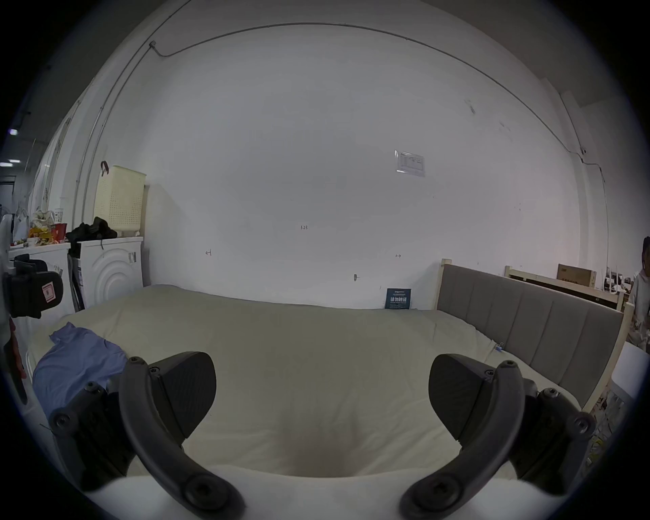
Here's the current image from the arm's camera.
(1) Relative to the camera, is point 300,365 farther off than point 270,218?
1) No
2) Yes
Solution: 1) No
(2) In this picture, how far from the camera is point 397,208?
1) 1.149 m
2) 0.288 m
3) 0.575 m
Solution: 1) 1.149 m
(3) Point 254,256: how much farther than point 350,344?
1) 0.453 m
2) 0.193 m
3) 0.296 m
4) 0.126 m
Solution: 1) 0.453 m
(4) Can you tell me which is farther away, point 223,347 or point 441,303?
1) point 441,303
2) point 223,347
Solution: 1) point 441,303
(5) How far apart, point to point, are point 350,344 and point 300,365?
1) 0.119 m
2) 0.237 m
Solution: 2) 0.237 m
